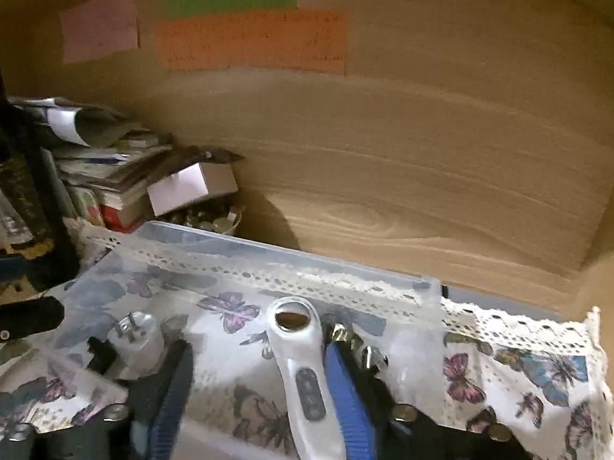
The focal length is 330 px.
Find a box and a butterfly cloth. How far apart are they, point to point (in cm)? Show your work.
Box: at (196, 183), depth ≈ 31.5 cm
Butterfly cloth: at (461, 394), depth ≈ 21.7 cm
Gap across the image ≈ 29.1 cm
Depth gap = 31.5 - 21.7 = 9.8 cm
Total distance = √(gap across the image² + depth gap²) = √(29.1² + 9.8²) = 30.7 cm
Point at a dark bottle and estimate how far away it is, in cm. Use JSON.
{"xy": [14, 166], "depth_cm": 24.9}
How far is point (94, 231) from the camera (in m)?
0.34
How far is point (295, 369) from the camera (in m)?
0.23
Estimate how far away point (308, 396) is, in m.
0.21
